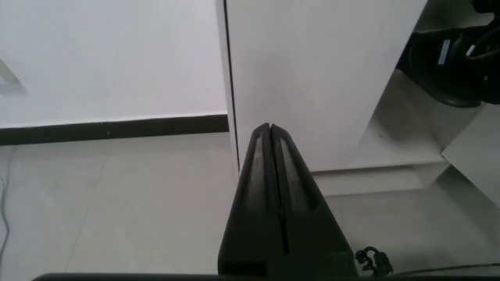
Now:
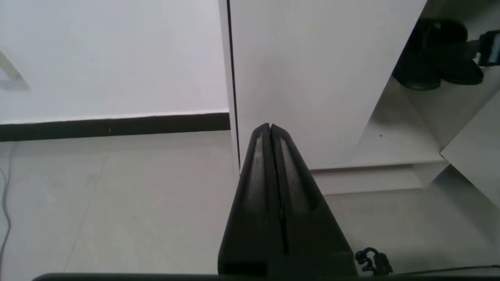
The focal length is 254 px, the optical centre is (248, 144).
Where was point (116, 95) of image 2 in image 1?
[114, 98]
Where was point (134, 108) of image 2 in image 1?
[133, 110]
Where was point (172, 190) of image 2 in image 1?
[171, 193]
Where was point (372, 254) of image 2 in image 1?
[372, 253]
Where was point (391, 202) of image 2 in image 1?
[392, 202]
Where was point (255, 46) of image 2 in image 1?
[252, 47]
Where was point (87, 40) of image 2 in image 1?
[85, 43]
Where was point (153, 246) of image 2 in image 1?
[153, 249]
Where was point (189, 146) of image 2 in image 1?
[188, 148]
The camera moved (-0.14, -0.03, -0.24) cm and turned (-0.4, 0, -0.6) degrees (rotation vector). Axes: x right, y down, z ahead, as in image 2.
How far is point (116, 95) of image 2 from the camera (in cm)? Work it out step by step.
Same point in image 1: (114, 98)
Lens distortion: small
Corrected for the turn = (114, 98) rotated by (0.4, 0, 0.6) degrees = (114, 95)
Disparity in x = 114 − 116 = -2 px, too small to triangulate
Depth by eye ≈ 60.0 cm
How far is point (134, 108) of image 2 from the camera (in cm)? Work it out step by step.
Same point in image 1: (133, 110)
Lens distortion: small
Corrected for the turn = (133, 110) rotated by (0.4, 0, 0.6) degrees = (133, 107)
Disparity in x = 133 − 134 = -1 px, too small to triangulate
Depth by eye ≈ 63.0 cm
